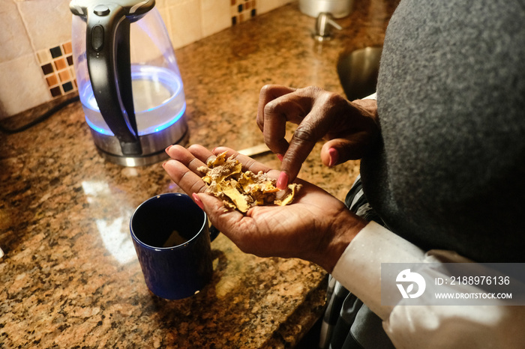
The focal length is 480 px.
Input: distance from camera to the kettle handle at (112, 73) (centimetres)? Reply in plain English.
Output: Roughly 58.9 cm.
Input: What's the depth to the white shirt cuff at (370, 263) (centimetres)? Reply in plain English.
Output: 46.7 cm.
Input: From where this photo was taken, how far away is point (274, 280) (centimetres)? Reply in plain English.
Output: 58.2 cm or so.
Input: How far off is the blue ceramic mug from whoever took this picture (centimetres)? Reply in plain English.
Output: It's 56.4 cm away.
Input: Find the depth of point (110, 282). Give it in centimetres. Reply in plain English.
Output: I'd say 57.0 cm.
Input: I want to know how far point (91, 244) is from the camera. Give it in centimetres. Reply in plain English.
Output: Looks like 61.1 cm.
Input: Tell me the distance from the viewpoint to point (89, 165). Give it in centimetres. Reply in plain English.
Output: Roughly 73.3 cm.
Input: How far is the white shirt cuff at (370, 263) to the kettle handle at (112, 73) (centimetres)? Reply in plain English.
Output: 37.7 cm or so.
